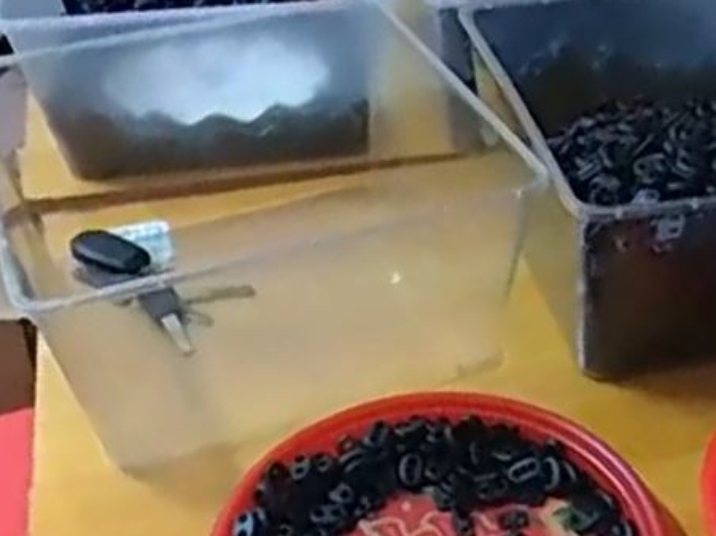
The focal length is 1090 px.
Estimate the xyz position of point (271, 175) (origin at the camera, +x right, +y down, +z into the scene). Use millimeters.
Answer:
(-68, -73, 925)

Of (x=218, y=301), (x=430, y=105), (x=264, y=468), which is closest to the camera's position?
(x=264, y=468)

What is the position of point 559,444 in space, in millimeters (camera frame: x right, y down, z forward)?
(118, 104, 631)

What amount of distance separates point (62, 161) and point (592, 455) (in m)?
0.531

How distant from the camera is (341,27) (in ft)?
3.129

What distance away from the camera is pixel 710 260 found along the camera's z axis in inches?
26.46

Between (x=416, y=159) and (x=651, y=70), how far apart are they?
215 mm

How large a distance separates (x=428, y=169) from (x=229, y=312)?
212 mm

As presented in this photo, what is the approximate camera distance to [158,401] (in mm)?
709

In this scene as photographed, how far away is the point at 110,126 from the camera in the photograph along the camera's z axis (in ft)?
3.019

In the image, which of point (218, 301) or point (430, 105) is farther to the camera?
point (430, 105)

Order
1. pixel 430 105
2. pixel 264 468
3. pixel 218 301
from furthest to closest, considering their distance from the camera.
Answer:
pixel 430 105 → pixel 218 301 → pixel 264 468

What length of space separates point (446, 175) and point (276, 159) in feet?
0.464

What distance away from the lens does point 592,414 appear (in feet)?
2.345

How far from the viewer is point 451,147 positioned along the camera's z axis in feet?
2.942

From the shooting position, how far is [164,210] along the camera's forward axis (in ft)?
2.975

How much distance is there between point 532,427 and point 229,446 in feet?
0.602

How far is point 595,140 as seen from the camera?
718mm

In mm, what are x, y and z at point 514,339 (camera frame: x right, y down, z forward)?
(106, 48, 732)

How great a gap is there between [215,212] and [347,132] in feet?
0.410

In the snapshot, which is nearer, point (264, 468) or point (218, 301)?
point (264, 468)

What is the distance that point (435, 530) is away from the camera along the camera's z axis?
1.992 ft
